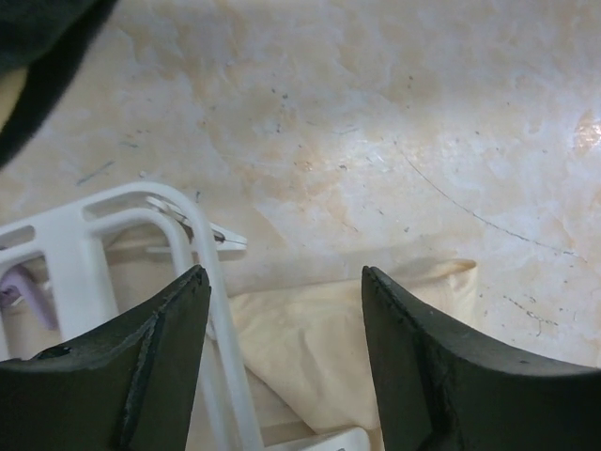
measured depth of pixel 419,23 (cm): 24.8
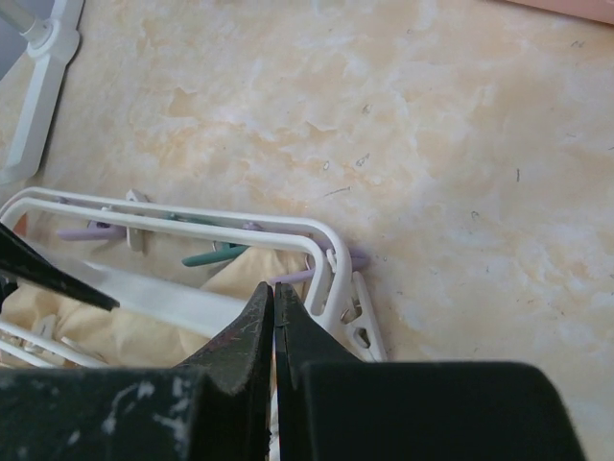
measured depth of pixel 59,31 (cm): 45.5
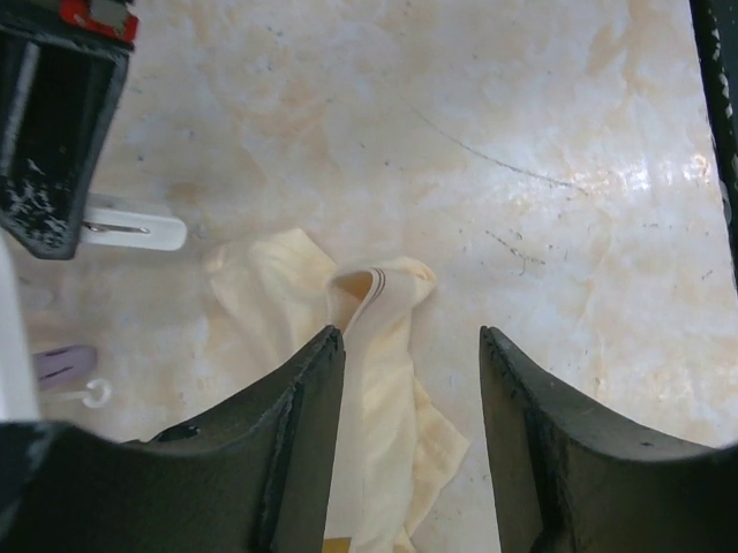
measured depth of pixel 205,212 (cm): 28.6
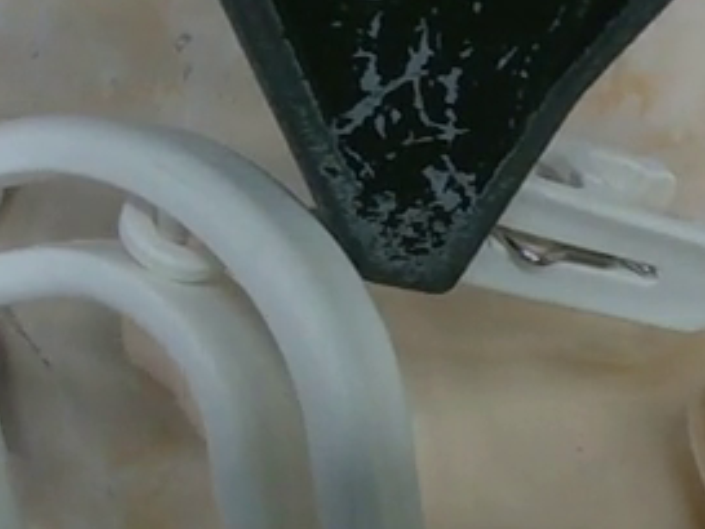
measured depth of pixel 680,507 (cm): 17.3
